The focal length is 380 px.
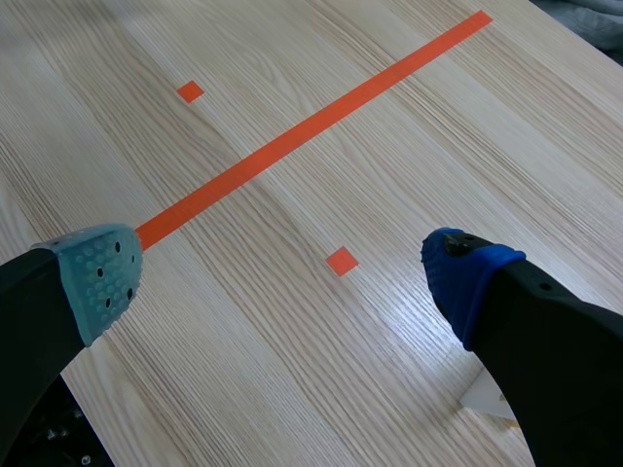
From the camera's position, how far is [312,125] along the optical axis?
35.7cm

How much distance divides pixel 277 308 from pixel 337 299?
47 millimetres

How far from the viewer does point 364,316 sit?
0.966 feet

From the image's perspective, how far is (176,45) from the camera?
1.253 feet

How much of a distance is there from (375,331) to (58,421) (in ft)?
0.746

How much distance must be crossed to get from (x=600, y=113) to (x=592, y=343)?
0.434 meters

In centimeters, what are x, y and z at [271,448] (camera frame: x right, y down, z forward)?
(-3.1, 14.7, 25.6)

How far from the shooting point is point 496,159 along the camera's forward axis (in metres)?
0.358

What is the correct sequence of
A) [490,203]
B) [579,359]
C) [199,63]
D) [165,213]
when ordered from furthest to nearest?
[199,63], [490,203], [165,213], [579,359]

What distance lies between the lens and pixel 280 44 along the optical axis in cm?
39.2

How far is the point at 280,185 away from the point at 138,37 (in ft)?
0.734

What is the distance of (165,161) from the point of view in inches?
13.04

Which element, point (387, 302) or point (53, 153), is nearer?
point (387, 302)

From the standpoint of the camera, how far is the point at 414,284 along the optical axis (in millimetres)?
307

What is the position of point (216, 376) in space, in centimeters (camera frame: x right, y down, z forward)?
(-7.1, 10.3, 27.0)

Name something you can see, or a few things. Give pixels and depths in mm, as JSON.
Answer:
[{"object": "small red square", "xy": [341, 261], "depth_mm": 310}]

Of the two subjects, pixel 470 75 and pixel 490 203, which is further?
pixel 470 75

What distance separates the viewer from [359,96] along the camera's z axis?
37.4 cm
